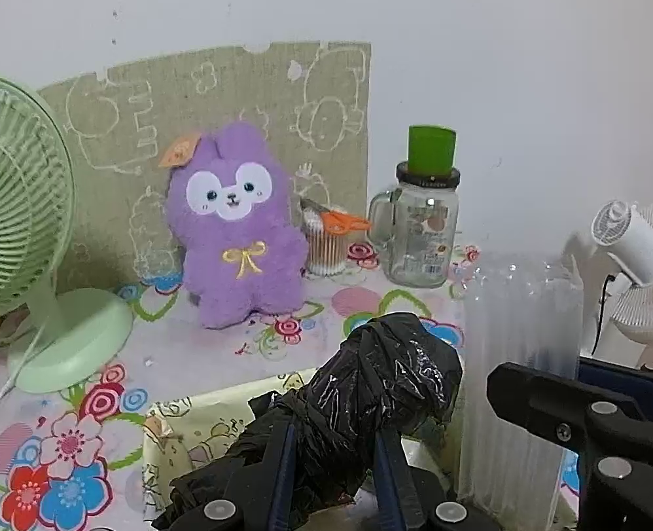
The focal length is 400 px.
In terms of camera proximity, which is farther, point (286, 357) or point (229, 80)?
point (229, 80)

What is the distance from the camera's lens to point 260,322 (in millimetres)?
426

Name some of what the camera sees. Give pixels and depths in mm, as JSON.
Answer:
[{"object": "crumpled black plastic bag", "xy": [364, 389], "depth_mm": 120}, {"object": "cream fabric box", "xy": [194, 416], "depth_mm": 209}]

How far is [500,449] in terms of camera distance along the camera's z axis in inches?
5.09

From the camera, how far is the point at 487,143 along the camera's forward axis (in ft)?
1.851

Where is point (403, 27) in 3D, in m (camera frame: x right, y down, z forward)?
(0.096, -0.312, 0.450)

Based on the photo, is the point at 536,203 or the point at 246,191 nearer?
the point at 246,191

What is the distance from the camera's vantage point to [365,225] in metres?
0.444

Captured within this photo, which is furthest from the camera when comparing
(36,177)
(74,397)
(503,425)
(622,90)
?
(622,90)

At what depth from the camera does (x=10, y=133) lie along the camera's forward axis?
0.208m

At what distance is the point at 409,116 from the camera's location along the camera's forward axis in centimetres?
51.4

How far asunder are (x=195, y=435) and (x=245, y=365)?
15.4 centimetres

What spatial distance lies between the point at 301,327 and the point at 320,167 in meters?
0.218

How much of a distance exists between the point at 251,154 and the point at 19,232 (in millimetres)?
258

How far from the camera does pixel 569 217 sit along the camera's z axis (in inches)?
27.12

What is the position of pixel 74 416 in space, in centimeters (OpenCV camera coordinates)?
(-24.2, 13.3, 30.7)

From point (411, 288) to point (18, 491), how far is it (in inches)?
18.57

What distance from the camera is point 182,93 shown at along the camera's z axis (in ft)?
1.374
